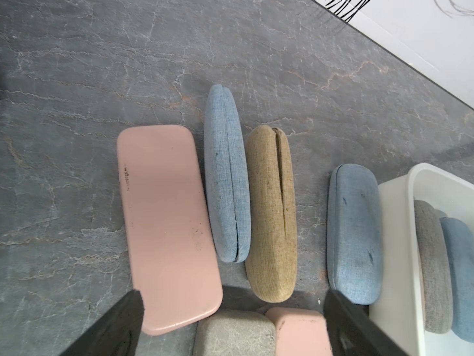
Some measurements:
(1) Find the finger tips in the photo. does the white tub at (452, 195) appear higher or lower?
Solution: In the photo, the white tub at (452, 195) appears higher than the finger tips.
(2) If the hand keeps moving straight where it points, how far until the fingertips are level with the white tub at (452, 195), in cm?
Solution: About 21.4 centimeters along the axis.
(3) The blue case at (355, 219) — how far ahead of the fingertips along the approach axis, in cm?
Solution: Around 15.1 centimeters to go.
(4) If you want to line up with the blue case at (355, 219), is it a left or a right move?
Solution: Right, I think.
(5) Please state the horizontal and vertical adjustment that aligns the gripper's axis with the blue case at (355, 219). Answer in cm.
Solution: In the gripper's frame, pointing the fingers straight at the blue case at (355, 219) calls for a shift of 14.6 centimeters right and 7.8 centimeters down.
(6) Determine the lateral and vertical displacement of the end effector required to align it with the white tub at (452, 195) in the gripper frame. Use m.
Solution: It's 0.325 meters right and 0.085 meters down in the gripper's frame.
